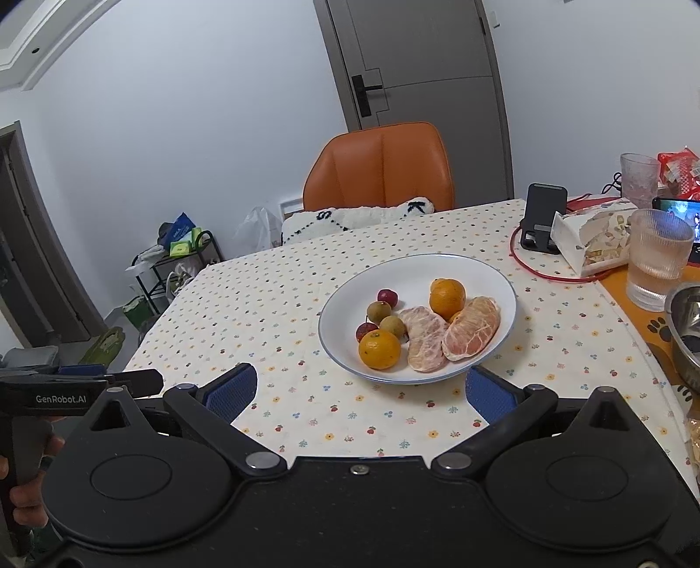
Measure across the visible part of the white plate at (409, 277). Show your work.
Real size ≈ 20.2 cm
Edge pixels: (319, 334), (516, 304)
Apparent size = √((516 − 319)² + (334 − 304)²) = 199 px
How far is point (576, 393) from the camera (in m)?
0.231
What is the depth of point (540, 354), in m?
0.280
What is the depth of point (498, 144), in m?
1.640
